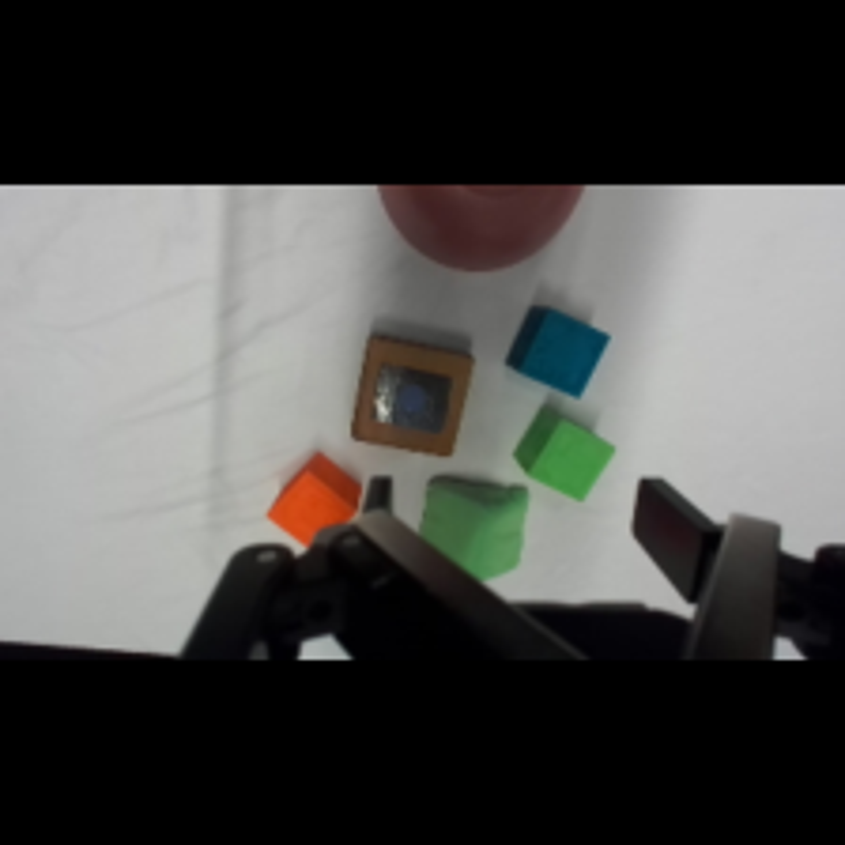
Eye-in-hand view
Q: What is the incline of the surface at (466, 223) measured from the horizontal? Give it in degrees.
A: 11
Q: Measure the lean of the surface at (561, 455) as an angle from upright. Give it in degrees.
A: 89
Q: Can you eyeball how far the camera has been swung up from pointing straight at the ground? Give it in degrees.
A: 14
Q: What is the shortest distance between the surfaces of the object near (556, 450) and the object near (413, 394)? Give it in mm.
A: 62
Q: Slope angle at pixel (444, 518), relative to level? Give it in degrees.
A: 30
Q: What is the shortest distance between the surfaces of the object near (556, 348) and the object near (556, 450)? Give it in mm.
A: 18
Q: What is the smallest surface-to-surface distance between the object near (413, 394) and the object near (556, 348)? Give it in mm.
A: 32
